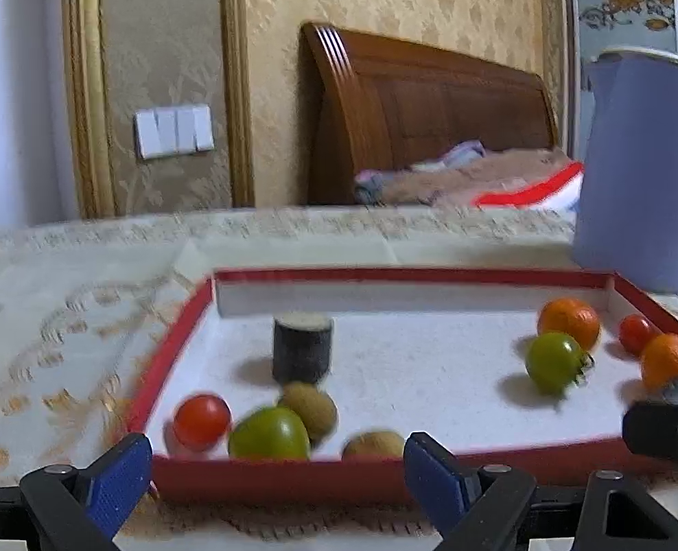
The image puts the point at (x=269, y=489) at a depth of 7.3 in.
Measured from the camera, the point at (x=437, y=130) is 62.7 in away.
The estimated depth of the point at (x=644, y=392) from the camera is 10.6 in.
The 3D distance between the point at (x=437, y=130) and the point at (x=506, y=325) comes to 53.4 in.
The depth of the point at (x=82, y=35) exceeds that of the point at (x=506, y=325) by 15.5 in.
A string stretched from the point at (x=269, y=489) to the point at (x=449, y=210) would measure 21.7 in.
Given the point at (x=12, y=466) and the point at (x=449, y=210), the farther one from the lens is the point at (x=449, y=210).
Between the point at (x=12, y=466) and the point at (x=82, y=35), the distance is 31.5 in.
